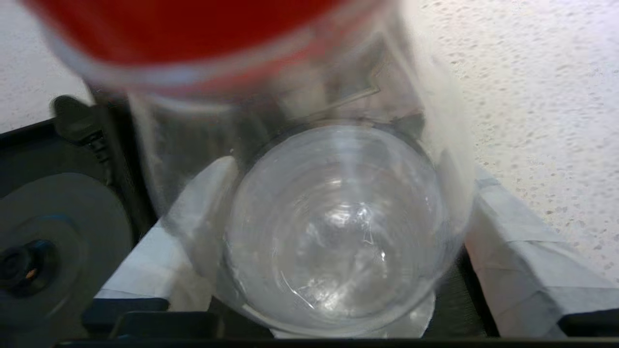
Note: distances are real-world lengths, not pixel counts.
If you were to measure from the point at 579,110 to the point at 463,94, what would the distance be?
0.082 m

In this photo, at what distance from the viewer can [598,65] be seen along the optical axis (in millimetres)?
239

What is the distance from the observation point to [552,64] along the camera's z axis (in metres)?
0.246

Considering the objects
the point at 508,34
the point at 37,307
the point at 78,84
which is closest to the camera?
the point at 37,307

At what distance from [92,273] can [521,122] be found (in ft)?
1.073

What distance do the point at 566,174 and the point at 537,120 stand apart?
45 millimetres

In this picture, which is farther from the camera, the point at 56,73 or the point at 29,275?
the point at 56,73

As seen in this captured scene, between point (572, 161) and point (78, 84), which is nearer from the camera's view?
point (572, 161)

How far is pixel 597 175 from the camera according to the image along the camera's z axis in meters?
0.211

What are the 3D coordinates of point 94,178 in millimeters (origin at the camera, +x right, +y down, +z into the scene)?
(-170, 1, 247)

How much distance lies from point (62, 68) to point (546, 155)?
458 millimetres

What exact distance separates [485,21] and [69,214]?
37.4cm

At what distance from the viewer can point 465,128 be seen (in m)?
0.239

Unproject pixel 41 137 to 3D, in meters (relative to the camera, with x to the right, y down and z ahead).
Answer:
(-0.240, -0.035, 0.279)

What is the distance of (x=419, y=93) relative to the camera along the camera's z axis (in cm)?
26.0

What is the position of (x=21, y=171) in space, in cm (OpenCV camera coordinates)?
(-25.3, -0.4, 27.4)

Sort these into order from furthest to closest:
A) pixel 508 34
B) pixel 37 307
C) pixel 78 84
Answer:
pixel 78 84, pixel 508 34, pixel 37 307

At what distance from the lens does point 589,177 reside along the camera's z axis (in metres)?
0.211

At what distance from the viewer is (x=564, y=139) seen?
0.223m

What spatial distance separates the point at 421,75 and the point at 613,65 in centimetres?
14.1

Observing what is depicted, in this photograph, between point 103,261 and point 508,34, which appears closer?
point 103,261

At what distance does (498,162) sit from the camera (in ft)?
0.737

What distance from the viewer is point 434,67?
0.873 ft
